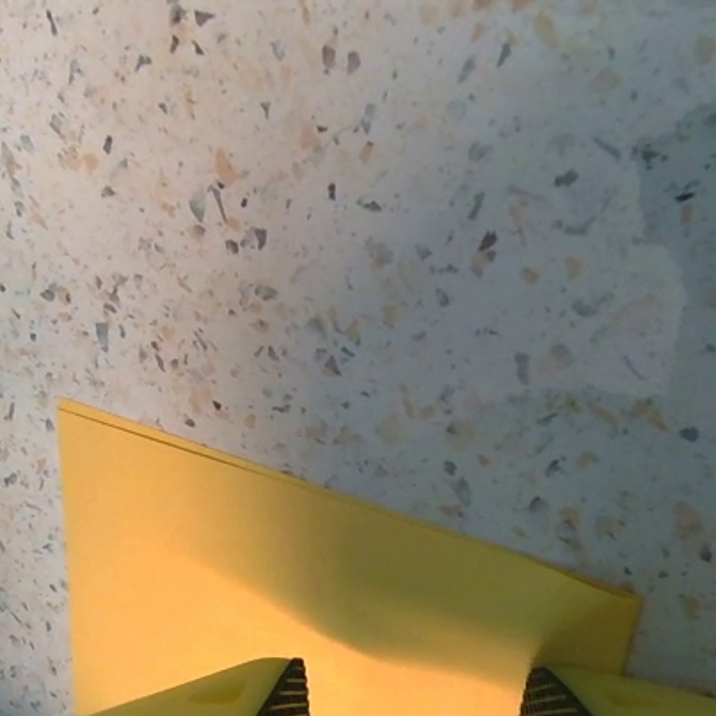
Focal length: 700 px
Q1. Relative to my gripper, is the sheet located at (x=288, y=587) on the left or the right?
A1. Should be left.

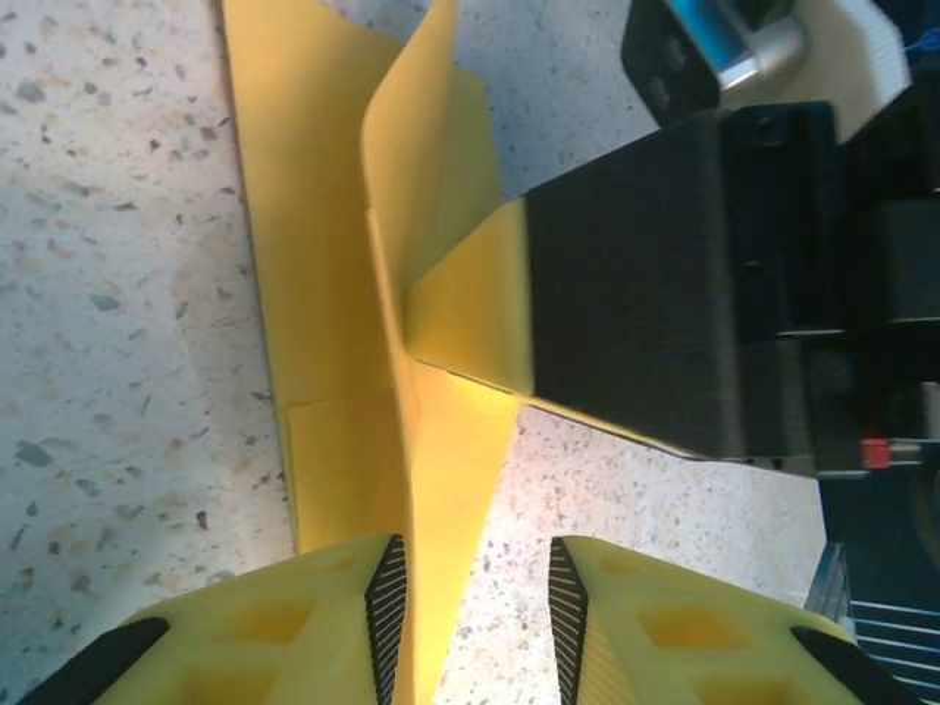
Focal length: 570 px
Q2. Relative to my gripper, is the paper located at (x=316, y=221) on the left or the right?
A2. Should be left.

